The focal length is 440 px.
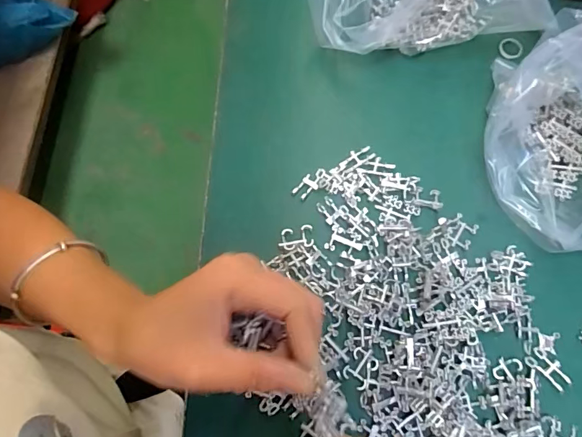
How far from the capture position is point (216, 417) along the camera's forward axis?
33.2 centimetres

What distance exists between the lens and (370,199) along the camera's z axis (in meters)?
0.38

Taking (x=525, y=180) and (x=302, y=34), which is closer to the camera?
(x=525, y=180)

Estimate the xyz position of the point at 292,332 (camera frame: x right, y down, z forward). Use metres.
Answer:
(0.001, 0.055, 0.212)

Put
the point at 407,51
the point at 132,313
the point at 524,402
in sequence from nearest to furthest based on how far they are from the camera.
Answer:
the point at 132,313, the point at 524,402, the point at 407,51

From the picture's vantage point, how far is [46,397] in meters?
0.23

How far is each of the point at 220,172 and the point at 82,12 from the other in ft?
3.96

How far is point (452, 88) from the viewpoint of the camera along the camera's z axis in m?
0.41

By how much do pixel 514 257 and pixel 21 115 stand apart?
3.481ft

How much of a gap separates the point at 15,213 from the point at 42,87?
0.85 meters

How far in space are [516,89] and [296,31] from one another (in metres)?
0.22

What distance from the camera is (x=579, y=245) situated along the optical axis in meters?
0.32

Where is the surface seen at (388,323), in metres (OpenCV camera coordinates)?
(0.077, 0.081, 0.339)

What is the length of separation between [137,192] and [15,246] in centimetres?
95.1

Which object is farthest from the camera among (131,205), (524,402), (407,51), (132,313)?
(131,205)

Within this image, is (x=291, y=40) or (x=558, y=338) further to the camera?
(x=291, y=40)

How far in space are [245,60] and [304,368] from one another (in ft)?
1.04

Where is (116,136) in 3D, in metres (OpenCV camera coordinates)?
(-0.469, -0.220, 1.207)

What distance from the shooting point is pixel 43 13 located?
980mm

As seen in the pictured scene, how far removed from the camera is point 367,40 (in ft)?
1.25

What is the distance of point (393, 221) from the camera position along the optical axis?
0.37 metres

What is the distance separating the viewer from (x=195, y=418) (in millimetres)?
333

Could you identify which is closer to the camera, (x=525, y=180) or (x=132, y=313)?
(x=132, y=313)
